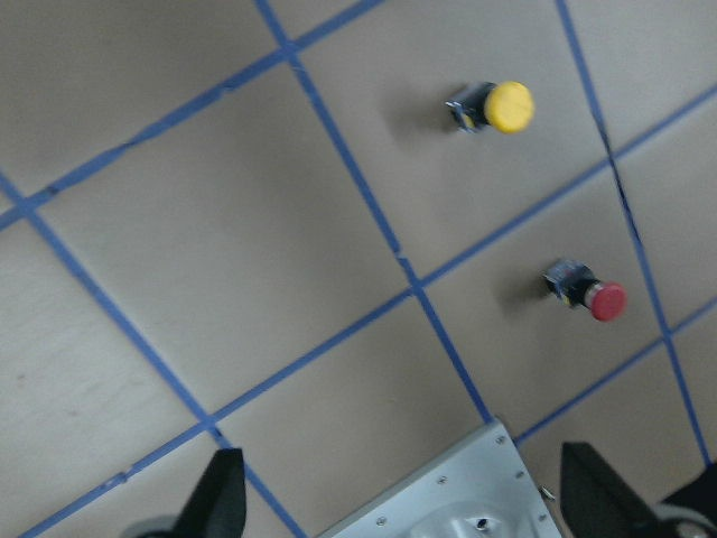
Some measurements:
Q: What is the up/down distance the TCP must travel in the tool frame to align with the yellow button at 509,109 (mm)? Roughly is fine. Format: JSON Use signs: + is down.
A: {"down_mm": -153}
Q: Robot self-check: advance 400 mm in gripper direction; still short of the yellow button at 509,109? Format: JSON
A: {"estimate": false}
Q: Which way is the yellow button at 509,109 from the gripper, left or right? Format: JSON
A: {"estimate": "right"}
